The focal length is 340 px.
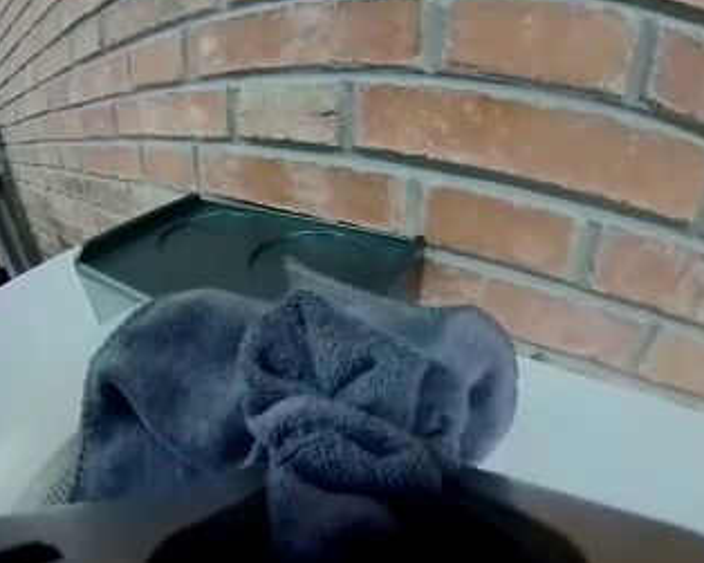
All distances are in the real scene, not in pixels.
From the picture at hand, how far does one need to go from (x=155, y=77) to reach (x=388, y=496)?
430 millimetres

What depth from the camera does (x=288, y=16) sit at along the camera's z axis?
0.21 metres

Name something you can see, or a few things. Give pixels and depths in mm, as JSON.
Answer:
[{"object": "bunched dark blue cloth", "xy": [323, 380], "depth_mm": 84}, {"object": "black box", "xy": [238, 252], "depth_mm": 250}]

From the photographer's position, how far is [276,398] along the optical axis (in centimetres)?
8.6

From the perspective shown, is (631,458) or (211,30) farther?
(211,30)

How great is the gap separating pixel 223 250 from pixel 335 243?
0.09 meters

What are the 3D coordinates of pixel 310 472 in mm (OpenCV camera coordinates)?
(-10, 43, 71)

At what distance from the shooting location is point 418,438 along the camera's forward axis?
7.8 centimetres

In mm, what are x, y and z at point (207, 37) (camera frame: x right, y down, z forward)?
(-133, -219, 257)

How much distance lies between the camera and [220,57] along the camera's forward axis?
0.857 ft

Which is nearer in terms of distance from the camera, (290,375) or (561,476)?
(290,375)

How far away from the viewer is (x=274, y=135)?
27.2cm

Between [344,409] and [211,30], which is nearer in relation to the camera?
[344,409]

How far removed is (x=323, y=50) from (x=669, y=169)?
0.23 m

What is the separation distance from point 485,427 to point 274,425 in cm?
6.2

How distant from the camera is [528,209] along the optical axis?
19.7cm

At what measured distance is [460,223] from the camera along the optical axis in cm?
22.6

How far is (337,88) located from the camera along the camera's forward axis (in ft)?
0.74
